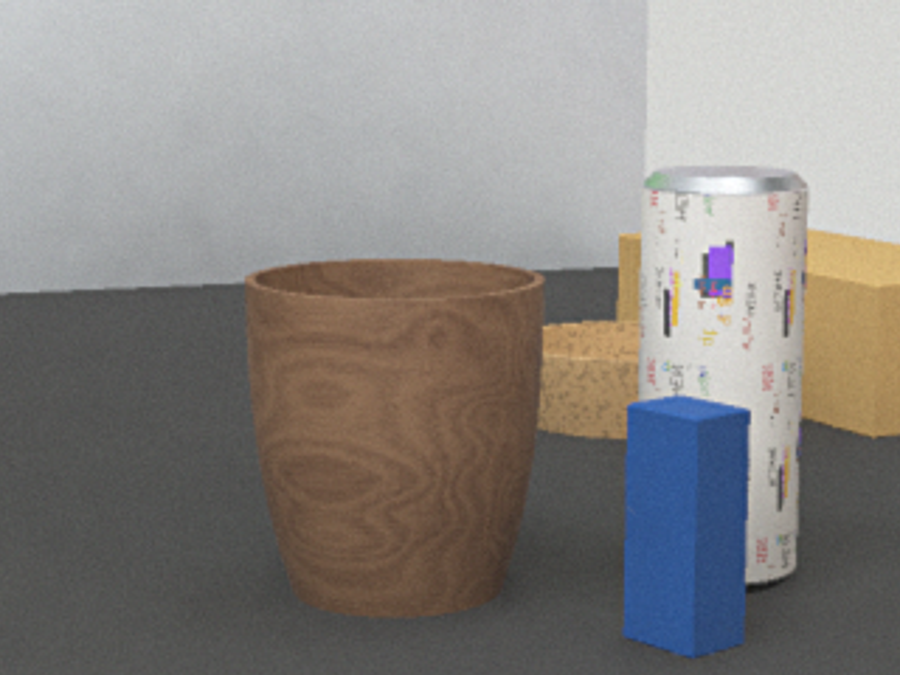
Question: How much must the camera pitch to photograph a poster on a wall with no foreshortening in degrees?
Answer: 9°.

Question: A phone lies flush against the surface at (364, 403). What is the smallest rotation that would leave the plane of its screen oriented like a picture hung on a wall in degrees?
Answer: 3°.

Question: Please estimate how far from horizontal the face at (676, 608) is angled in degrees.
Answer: 90°.

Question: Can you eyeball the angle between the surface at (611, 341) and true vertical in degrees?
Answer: 7°.

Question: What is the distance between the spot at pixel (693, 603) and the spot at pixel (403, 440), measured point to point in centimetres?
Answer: 10.0 cm.

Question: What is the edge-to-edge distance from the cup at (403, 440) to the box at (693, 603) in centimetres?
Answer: 4.4 cm.

